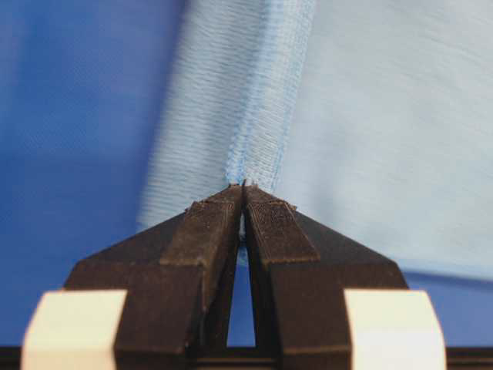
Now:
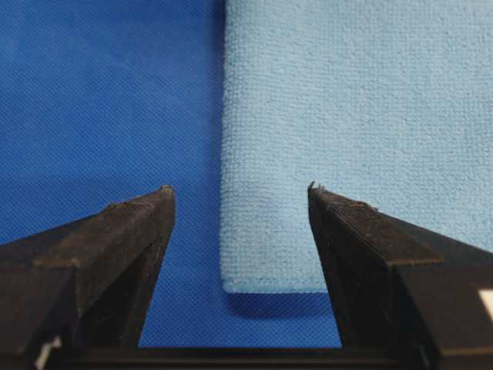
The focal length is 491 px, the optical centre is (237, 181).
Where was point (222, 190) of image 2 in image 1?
moved
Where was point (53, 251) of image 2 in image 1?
on the gripper
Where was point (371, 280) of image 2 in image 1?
on the gripper
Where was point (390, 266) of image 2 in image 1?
on the gripper
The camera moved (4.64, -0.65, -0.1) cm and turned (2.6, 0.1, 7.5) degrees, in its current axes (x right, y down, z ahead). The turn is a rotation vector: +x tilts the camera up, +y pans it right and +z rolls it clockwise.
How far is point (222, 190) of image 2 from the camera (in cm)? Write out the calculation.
Match in image 1: it moved, so can't triangulate
Depth by eye ≈ 18.6 cm
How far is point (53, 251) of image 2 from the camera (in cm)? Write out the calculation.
Match in image 1: it moves with the camera, so can't triangulate
Depth by eye ≈ 9.8 cm
